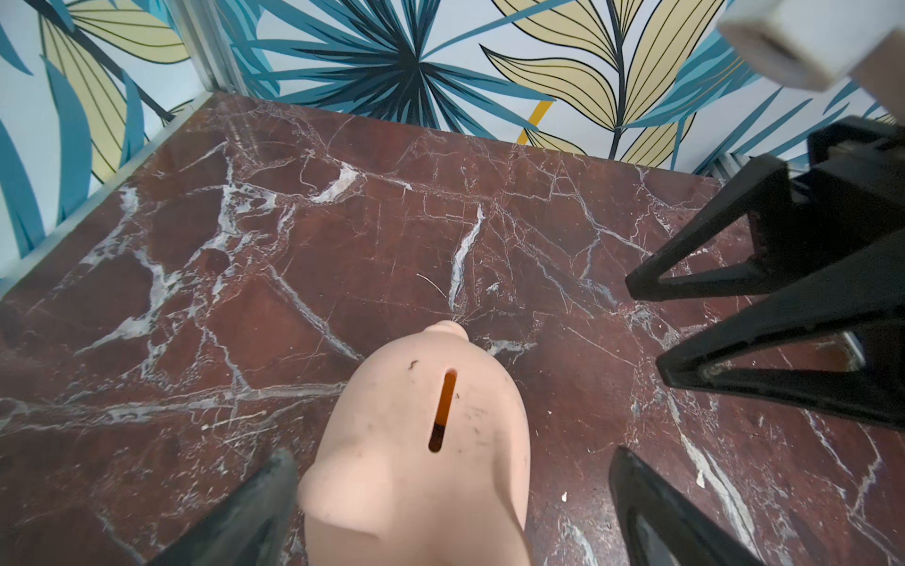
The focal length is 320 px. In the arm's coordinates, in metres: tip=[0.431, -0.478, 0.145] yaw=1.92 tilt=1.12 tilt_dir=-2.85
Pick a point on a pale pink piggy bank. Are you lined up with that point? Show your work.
Pale pink piggy bank: pixel (413, 488)
Going straight down, the gripper lands at: (444, 473)
Offset right in the image ≈ -0.011 m
Offset up in the image ≈ -0.004 m
Image right, in the arm's axes = (cos(yaw), sin(yaw)) = (cos(1.92), sin(1.92)) = (-0.342, 0.940)
Image up, in the arm's axes = (-sin(yaw), cos(yaw)) = (-0.940, -0.342)
Move = offset right × image right + offset up × image up = -0.011 × (-0.342, 0.940) + (-0.004) × (-0.940, -0.342) = (0.008, -0.009) m
Goal = tip + move = (0.431, -0.478) + (0.008, -0.009) = (0.439, -0.487) m
Length of the move = √(0.008² + (-0.009)²) = 0.012 m
Lined up (within 0.02 m)? 0.012 < 0.02, so yes
